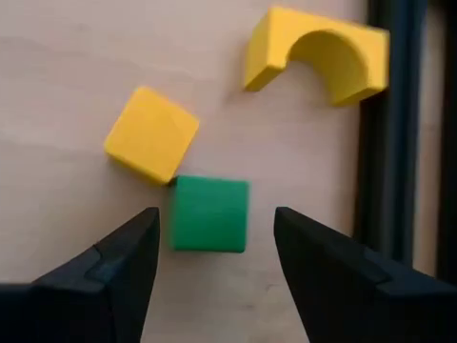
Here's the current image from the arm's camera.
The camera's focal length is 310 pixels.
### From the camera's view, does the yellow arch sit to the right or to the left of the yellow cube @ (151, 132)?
right

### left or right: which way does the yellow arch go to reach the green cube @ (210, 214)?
left

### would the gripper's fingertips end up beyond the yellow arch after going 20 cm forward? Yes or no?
yes

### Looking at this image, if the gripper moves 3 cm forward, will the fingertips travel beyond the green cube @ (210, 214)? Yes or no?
yes

